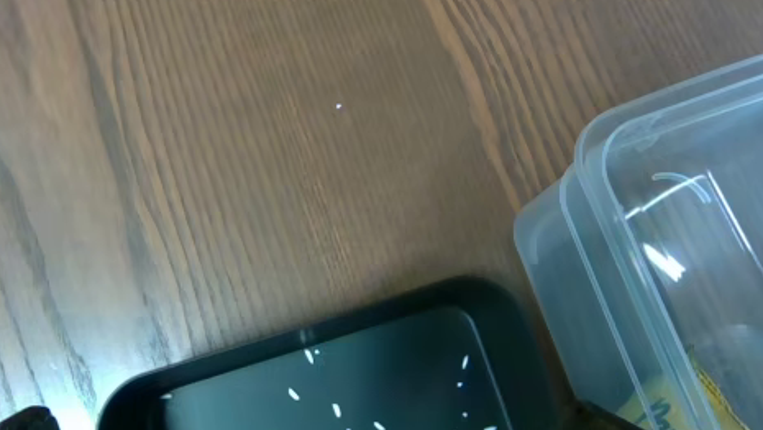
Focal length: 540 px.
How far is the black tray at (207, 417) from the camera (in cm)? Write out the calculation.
Physical size ≈ 20.3 cm
Opposite edges: (103, 411), (555, 407)
Apparent size = sqrt((555 - 103)^2 + (411 - 407)^2) = 452 px
Depth = focal length * physical size / apparent size = 540 * 20.3 / 452 = 24.3 cm
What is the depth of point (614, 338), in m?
0.194
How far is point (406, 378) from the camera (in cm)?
26.0
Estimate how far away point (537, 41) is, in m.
0.295
